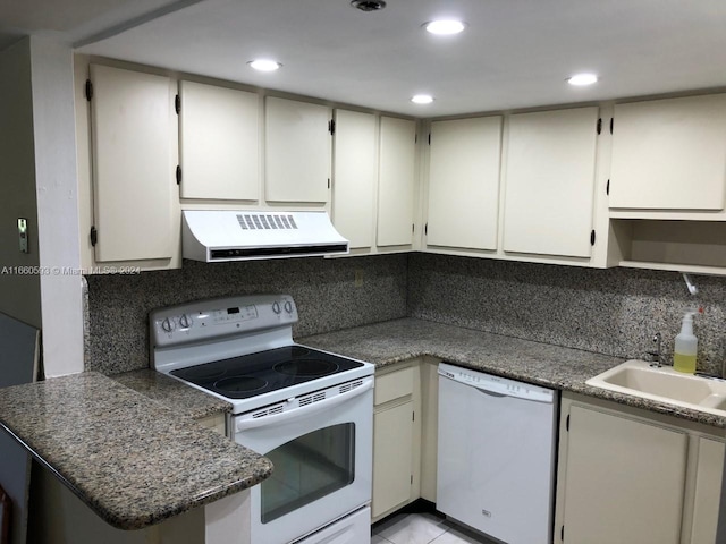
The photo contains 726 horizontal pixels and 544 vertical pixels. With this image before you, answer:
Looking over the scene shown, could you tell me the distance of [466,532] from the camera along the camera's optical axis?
2.93 meters

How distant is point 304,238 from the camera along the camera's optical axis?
2.55 m

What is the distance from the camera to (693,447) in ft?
6.93

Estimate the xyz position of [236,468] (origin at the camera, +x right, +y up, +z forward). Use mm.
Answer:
(-282, -438, 1291)

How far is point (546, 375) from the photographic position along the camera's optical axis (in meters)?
2.52

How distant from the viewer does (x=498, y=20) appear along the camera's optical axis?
5.00ft

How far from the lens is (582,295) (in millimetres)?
2975

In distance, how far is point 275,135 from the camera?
2547 millimetres

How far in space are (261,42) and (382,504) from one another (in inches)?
85.1

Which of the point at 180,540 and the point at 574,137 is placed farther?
the point at 574,137

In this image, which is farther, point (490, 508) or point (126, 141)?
point (490, 508)

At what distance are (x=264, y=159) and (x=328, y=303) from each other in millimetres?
1023

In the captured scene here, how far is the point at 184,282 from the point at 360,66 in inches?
49.2

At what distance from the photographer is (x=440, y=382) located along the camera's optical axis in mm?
2879

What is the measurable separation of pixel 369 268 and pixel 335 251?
88cm

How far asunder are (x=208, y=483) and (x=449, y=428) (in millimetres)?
1834

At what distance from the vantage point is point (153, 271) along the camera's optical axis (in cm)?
250

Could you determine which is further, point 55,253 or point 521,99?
point 521,99

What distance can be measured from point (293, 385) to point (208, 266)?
2.53ft

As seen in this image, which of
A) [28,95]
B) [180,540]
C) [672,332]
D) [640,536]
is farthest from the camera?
[672,332]

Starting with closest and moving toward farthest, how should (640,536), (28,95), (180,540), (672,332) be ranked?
(180,540)
(28,95)
(640,536)
(672,332)

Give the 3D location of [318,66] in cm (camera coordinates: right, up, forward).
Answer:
(-16, 74, 208)

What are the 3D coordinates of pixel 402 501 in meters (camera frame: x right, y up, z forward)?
(0.20, -1.17, 2.95)
